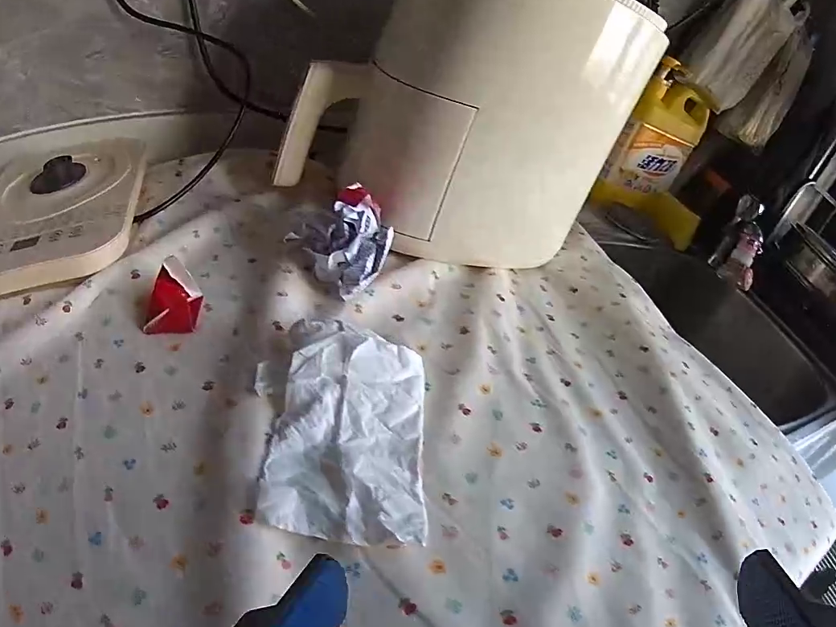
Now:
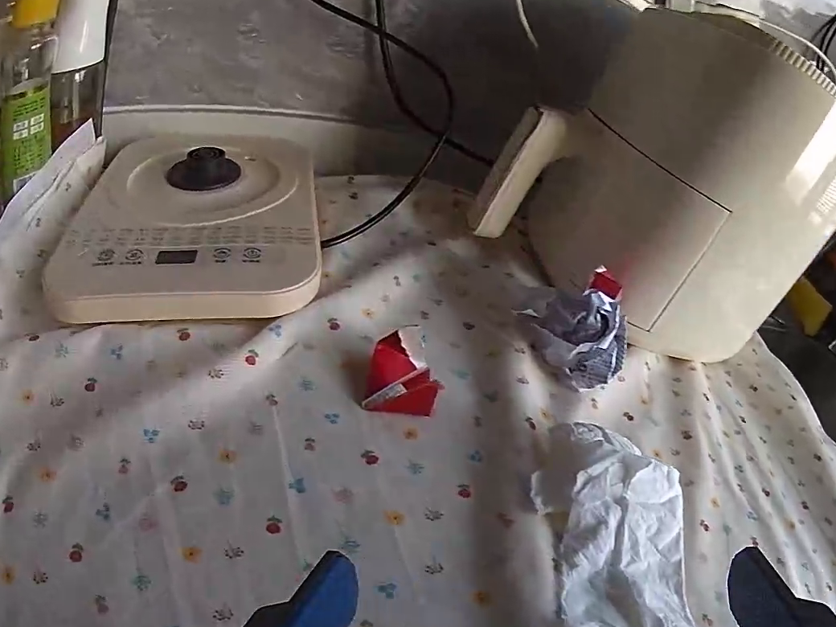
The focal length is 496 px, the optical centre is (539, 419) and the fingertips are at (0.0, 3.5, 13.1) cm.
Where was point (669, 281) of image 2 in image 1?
[433, 189]
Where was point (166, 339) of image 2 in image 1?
[15, 305]
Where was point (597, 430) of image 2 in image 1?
[334, 323]
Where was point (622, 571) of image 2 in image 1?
[339, 445]
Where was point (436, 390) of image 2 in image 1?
[199, 310]
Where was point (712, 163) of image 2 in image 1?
[451, 67]
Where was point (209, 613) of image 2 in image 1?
[10, 489]
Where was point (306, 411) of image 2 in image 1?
[102, 340]
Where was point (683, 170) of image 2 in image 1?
[424, 80]
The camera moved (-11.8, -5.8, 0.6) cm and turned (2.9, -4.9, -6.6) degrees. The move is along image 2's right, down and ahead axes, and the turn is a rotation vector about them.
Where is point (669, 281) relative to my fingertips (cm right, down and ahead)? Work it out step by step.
Match in image 1: (433, 189)
Lens distortion: too large to triangulate
Depth by eye: about 32.6 cm
Right of the camera: about 8.9 cm
Down from the camera: about -9.5 cm
From the fingertips = (right, down, depth) - fingertips = (8.9, -9.5, 32.6) - (0.0, 3.5, 13.1) = (8.9, -13.0, 19.5) cm
Would the fingertips close on that exact spot? no
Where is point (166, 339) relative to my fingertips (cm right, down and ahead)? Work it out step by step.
Match in image 1: (15, 305)
Lens distortion: too large to triangulate
Depth by eye: about 19.2 cm
Right of the camera: about -18.5 cm
Down from the camera: about -4.0 cm
From the fingertips = (right, down, depth) - fingertips = (-18.5, -4.0, 19.2) - (0.0, 3.5, 13.1) = (-18.5, -7.5, 6.1) cm
Would the fingertips close on that exact spot? no
